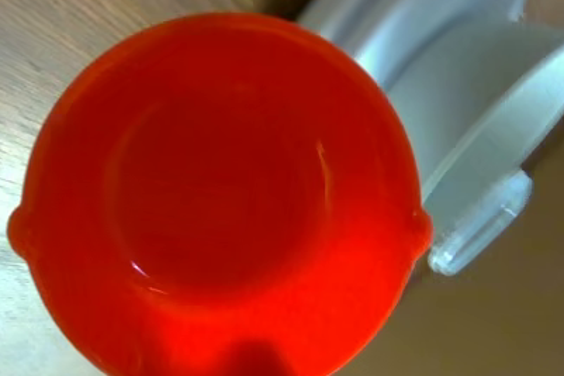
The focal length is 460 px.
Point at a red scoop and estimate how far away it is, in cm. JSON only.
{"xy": [154, 248], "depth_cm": 9.7}
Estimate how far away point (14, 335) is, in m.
0.229
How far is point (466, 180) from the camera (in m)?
0.268
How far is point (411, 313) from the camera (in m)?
0.873
